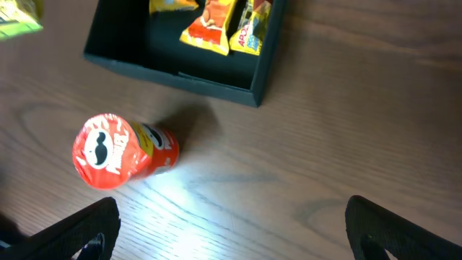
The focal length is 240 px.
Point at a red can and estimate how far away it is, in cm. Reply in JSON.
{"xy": [124, 150], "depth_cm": 21.7}
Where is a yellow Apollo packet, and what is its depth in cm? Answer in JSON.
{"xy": [204, 35], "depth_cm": 28.9}
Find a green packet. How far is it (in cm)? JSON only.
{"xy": [16, 25], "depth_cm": 37.3}
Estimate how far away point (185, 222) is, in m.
0.301
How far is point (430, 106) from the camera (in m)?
0.263
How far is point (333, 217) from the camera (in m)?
0.271
